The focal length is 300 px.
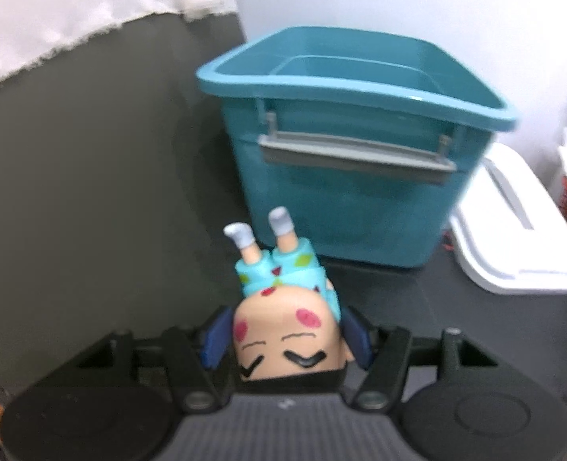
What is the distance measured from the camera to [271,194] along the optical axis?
0.666 feet

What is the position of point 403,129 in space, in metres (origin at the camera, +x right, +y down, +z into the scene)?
(0.061, -0.052, 0.135)

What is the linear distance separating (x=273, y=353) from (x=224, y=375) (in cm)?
7.6

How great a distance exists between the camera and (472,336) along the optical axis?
185 mm

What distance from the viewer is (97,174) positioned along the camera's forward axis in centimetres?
11.6

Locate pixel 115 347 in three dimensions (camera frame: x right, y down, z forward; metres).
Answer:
(-0.055, 0.037, 0.079)

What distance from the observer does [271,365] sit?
0.390 ft

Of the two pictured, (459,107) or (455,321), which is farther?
(455,321)

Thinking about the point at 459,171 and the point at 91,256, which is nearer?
the point at 91,256

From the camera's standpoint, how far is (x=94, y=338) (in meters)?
0.105

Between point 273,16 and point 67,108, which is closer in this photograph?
point 67,108

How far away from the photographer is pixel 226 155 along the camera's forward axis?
0.820 feet

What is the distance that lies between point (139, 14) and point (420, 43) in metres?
0.318

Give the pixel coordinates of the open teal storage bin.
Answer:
(352,150)

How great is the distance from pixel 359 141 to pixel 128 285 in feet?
0.457

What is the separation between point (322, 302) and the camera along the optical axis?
0.134 m

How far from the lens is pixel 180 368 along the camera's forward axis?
70mm
